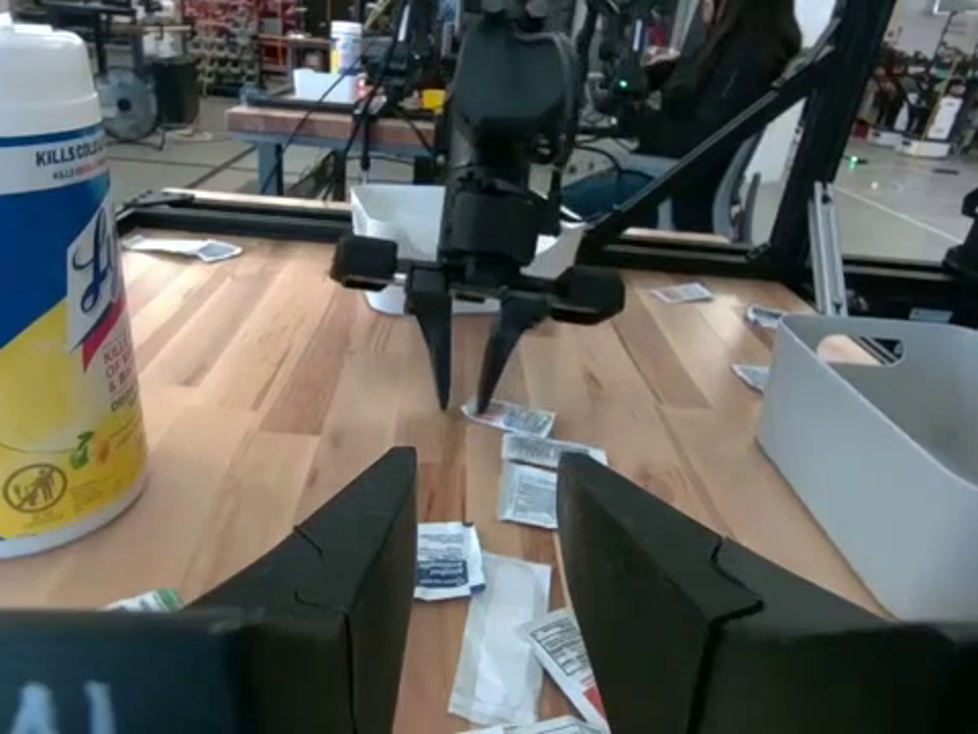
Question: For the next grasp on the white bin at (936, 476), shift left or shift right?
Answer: Right

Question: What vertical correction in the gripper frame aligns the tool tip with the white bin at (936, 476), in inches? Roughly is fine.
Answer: 3 in down

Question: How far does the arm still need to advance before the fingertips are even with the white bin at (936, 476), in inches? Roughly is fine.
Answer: Around 6 in

